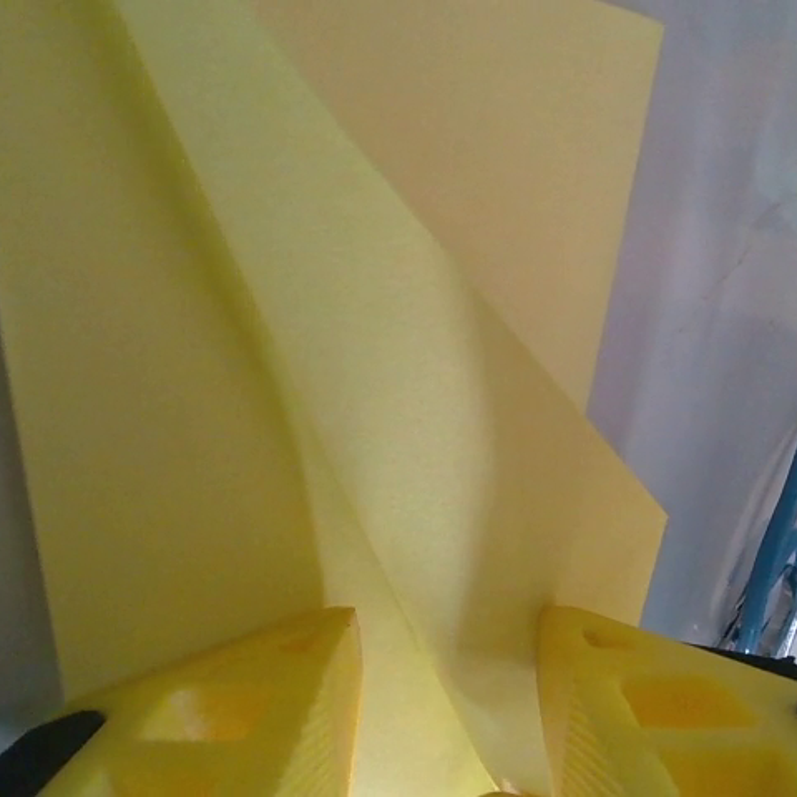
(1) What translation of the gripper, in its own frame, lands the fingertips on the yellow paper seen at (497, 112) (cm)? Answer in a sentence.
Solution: I'd say 0.6 cm right, 6.9 cm up and 2.5 cm forward.
